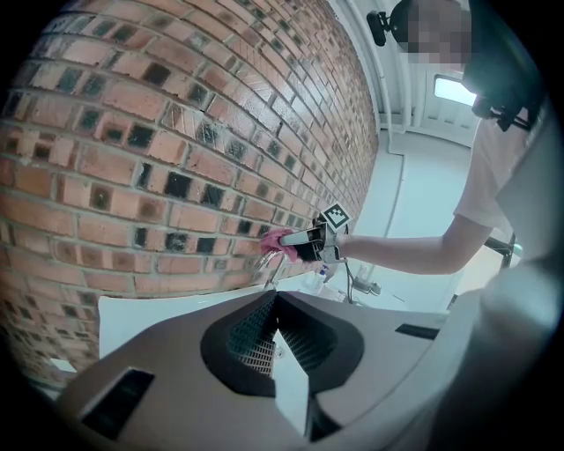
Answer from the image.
<question>Can you measure the spot at (397, 199) to the cloth at pixel (275, 239) in cm? Reply in plain English.</question>
<answer>The actual distance between the spot at (397, 199) and the cloth at pixel (275, 239) is close to 169.6 centimeters.</answer>
<question>distance camera the spot at (164, 243)
(Unit: cm) Reply in plain English.</question>
<answer>The camera sees the spot at (164, 243) at a depth of 23.2 centimeters.</answer>
<question>How far does the camera sit from the faucet at pixel (277, 273) in cm? Reply in plain English.</question>
<answer>The z-distance from the camera to the faucet at pixel (277, 273) is 45.6 centimeters.</answer>
<question>the spot at (397, 199) or the cloth at pixel (275, 239) nearer to camera
Reply in plain English.</question>
<answer>In this photo, of the spot at (397, 199) and the cloth at pixel (275, 239), the one closer to the camera is the cloth at pixel (275, 239).</answer>
<question>Kindly provide the distance between the spot at (336, 221) and the faucet at pixel (277, 273). (Unit: cm) Reply in plain English.</question>
<answer>In the real scene, the spot at (336, 221) and the faucet at pixel (277, 273) are separated by 27.6 centimeters, point to point.</answer>
<question>Determine whether the spot at (170, 275) or the spot at (206, 112) is closer to the camera. Reply in plain English.</question>
<answer>Of the spot at (170, 275) and the spot at (206, 112), nearest the camera position is the spot at (206, 112).</answer>
<question>Estimate the distance between the camera and the spot at (288, 144). (Unit: cm) Reply in plain English.</question>
<answer>In camera coordinates, the spot at (288, 144) has a depth of 37.8 centimeters.</answer>
